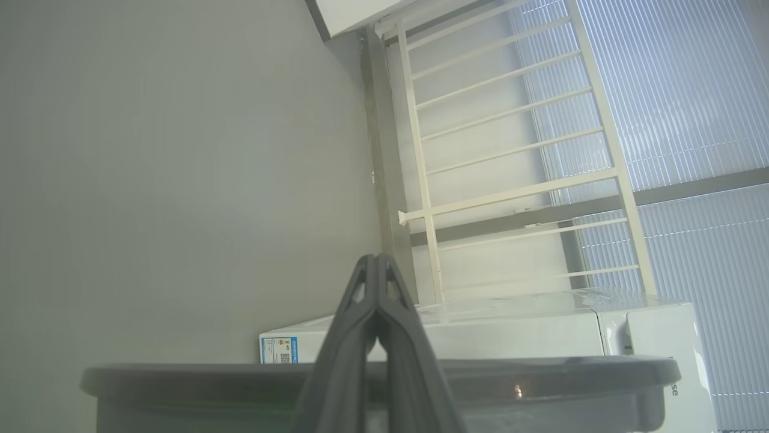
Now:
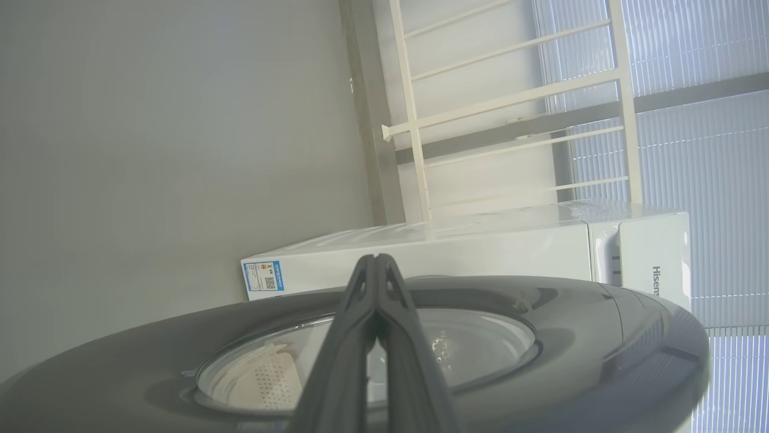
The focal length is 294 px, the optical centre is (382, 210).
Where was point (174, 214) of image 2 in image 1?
[209, 288]
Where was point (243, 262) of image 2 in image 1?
[261, 336]
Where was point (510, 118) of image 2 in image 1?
[518, 208]
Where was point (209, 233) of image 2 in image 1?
[236, 308]
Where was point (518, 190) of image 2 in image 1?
[531, 277]
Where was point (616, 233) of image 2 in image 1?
[625, 323]
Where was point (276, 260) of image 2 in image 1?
[293, 336]
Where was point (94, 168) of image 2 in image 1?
[152, 243]
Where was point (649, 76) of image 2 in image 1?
[645, 173]
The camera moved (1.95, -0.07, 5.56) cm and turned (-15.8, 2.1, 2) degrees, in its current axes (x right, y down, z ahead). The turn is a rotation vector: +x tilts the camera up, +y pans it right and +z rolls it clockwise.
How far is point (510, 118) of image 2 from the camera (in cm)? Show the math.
Same point in image 1: (518, 208)
Lens distortion: small
Without the rotation = (518, 208) rotated by (15.8, -2.1, -2) degrees = (509, 121)
Shift in y = 121 - 118 = 3 px, too small to triangulate
Depth by eye: about 111.8 cm
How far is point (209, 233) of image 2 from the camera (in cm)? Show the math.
Same point in image 1: (236, 308)
Lens distortion: small
Without the rotation = (236, 308) rotated by (15.8, -2.1, -2) degrees = (233, 229)
Shift in x = 233 - 209 = 24 px
Pixels from centre = 233 - 382 = -149 px
Depth = (focal length * move right - pixels from centre * move ahead) / shift = (294 * 1.95 - (-149) * 5.56) / 24 = (573.3 - (-828.44)) / 24 = 1401.74 / 24 = 58.4 cm
